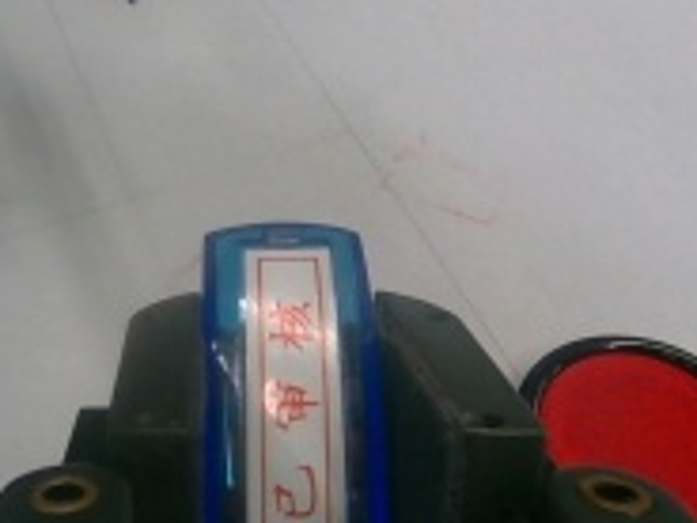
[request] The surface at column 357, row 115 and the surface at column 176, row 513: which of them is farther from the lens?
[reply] The surface at column 357, row 115.
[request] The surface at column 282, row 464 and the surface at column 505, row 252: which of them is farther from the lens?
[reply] The surface at column 505, row 252.
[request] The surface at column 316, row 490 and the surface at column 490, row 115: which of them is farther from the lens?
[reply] The surface at column 490, row 115.
